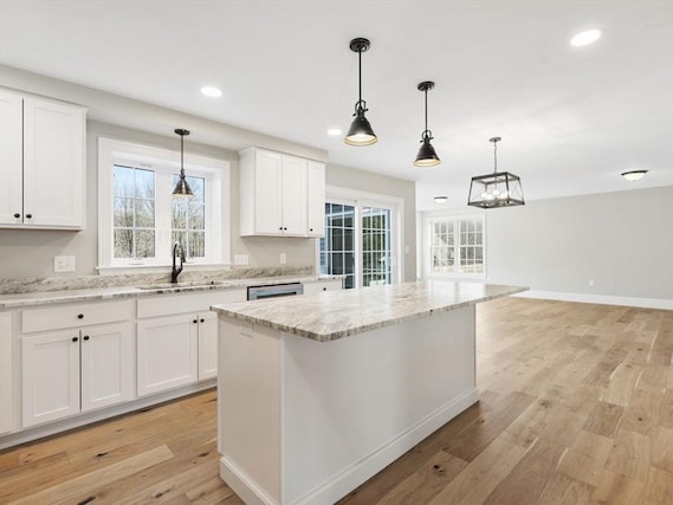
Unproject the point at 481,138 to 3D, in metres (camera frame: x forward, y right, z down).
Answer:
(3.87, 1.61, -1.25)

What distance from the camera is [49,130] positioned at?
2.55 metres

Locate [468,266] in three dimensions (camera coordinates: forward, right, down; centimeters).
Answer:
(942, 356, 38)

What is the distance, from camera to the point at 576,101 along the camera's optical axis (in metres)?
2.89

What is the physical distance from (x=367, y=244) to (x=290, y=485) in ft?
13.7

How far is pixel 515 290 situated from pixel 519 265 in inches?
262

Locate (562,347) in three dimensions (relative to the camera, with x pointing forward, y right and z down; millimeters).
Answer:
(4215, 2739, 1145)

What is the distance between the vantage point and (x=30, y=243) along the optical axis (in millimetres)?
2705

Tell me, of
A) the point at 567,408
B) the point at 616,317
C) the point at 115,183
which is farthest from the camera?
the point at 616,317

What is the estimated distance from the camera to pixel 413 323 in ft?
7.12

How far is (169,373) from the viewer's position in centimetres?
285

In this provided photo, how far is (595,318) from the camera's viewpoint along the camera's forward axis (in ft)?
19.1

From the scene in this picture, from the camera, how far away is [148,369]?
274 cm

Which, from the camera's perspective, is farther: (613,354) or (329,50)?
(613,354)

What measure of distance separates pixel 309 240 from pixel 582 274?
21.0ft

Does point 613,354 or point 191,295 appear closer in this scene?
point 191,295

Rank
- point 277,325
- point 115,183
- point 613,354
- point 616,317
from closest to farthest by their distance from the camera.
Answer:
point 277,325 < point 115,183 < point 613,354 < point 616,317

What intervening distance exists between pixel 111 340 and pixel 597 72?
3899 millimetres

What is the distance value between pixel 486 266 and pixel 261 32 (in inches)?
327

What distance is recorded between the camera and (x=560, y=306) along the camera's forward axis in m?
6.94

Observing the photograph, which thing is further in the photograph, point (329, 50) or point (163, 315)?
point (163, 315)

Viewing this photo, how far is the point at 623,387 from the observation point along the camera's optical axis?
298 centimetres

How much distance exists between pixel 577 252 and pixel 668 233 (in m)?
1.51
